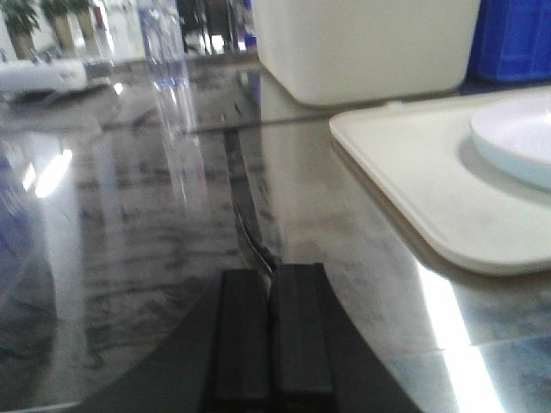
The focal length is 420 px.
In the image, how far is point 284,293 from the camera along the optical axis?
94mm

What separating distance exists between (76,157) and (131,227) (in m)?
0.17

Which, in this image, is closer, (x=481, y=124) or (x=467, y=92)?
(x=481, y=124)

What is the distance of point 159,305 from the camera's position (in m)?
0.23

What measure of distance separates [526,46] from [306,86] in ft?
0.92

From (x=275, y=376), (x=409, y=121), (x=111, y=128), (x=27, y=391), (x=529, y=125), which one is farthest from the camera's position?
(x=111, y=128)

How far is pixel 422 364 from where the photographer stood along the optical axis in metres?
0.18

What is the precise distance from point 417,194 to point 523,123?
0.17 metres

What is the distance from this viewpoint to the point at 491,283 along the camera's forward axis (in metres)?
0.23

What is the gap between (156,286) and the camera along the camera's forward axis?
243 millimetres

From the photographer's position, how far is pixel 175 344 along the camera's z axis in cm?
8.0

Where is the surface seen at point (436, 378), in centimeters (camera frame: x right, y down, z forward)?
(7.0, 7.9, 17.7)

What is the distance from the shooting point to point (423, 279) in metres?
0.23

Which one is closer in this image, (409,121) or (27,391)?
(27,391)

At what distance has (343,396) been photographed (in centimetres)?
6.7

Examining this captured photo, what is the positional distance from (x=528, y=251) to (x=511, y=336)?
0.07m

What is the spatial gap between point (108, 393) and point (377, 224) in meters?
0.24

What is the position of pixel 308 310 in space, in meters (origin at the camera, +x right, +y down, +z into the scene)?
(0.009, 0.026, 0.090)

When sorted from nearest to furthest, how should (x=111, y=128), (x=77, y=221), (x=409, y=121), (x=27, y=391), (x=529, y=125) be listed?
(x=27, y=391), (x=77, y=221), (x=529, y=125), (x=409, y=121), (x=111, y=128)

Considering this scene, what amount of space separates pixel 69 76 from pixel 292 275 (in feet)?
2.00

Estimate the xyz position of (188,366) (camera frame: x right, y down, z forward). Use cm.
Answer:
(-1.4, 3.0, 7.3)

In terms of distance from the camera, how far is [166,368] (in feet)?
0.24

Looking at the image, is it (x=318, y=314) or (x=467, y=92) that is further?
(x=467, y=92)
